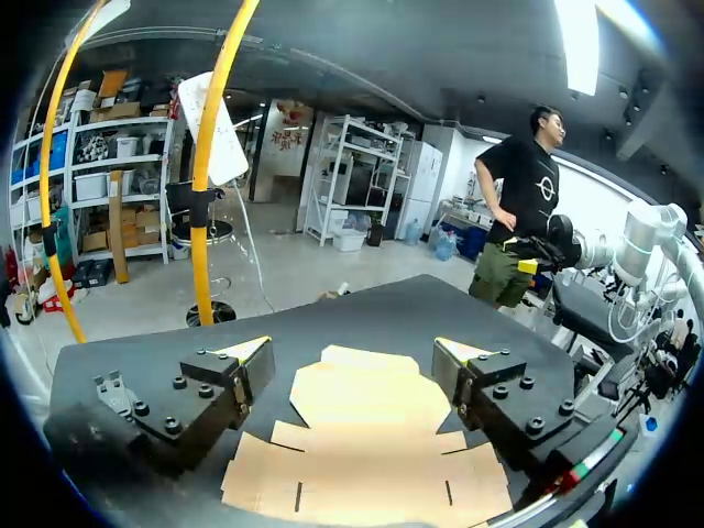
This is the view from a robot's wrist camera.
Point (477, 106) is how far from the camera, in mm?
3456 millimetres.
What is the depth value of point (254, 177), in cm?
298.2 centimetres.
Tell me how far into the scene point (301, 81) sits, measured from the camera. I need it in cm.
284.3 centimetres.
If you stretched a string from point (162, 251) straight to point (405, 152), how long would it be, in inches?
160.2 inches.
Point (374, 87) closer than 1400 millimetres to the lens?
Nope.
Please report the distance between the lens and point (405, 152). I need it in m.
3.936 metres.
